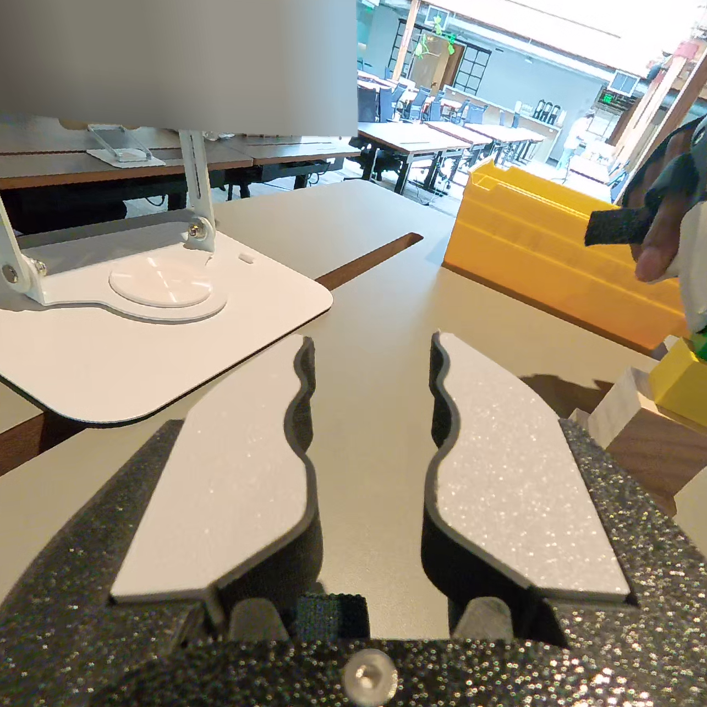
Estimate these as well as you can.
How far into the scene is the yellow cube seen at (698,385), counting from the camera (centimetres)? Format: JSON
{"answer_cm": 18.0}
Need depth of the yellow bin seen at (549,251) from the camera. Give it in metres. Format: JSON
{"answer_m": 0.485}
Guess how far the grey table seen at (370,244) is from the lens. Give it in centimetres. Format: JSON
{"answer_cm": 51.6}
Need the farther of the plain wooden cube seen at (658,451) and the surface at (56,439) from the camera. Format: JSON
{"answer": "surface at (56,439)"}
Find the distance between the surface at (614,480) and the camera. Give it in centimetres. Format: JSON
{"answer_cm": 7.8}
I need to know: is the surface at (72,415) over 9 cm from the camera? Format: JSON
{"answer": true}
